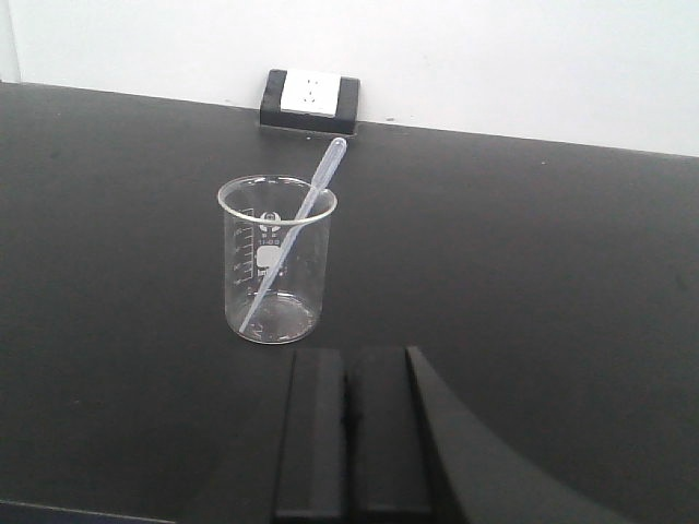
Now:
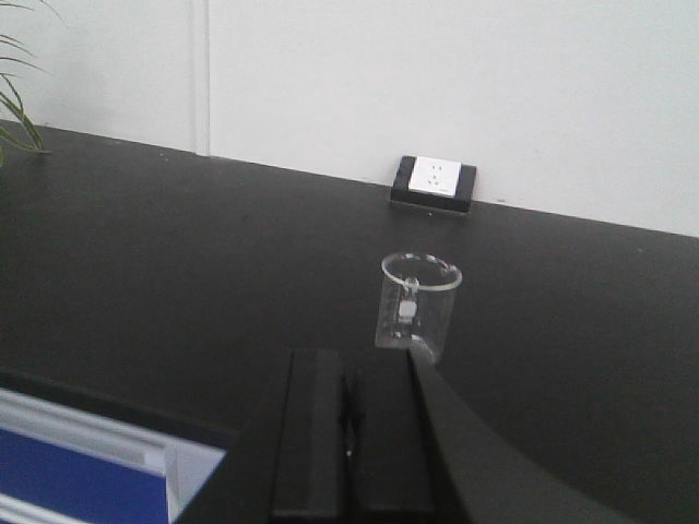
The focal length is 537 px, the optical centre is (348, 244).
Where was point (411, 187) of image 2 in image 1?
[283, 107]
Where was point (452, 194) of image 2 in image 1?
[333, 113]
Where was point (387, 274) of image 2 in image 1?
[228, 209]
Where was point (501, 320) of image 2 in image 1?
[397, 258]
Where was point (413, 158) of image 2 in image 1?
[283, 72]
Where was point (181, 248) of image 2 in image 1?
out of view
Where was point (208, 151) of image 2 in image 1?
[17, 76]
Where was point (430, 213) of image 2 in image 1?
[309, 137]
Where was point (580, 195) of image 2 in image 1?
[476, 108]
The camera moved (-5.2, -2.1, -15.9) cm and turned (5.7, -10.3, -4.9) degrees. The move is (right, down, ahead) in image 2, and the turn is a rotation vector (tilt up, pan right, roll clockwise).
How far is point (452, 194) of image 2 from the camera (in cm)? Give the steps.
In image 1: (333, 113)
Lens distortion: small
With the camera's turn undone = (333, 113) rotated by (-5.7, 10.3, 4.9) degrees = (438, 171)
Disparity in y = 171 - 194 = -23 px
Pixels from centre = 171 - 244 = -73 px
Depth = (focal length * move down - pixels from centre * move ahead) / disparity = (537 * (-2.1) - (-73) * (-15.9)) / (-23) = (-1127.7 - 1160.7) / (-23) = -2288.4 / (-23) = 99.5 cm
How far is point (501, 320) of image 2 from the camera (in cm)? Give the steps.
In image 1: (397, 258)
Lens distortion: small
With the camera's turn undone = (397, 258) rotated by (-5.7, 10.3, 4.9) degrees = (494, 322)
Disparity in x = 494 - 501 = -7 px, too small to triangulate
Depth by eye: about 63.1 cm
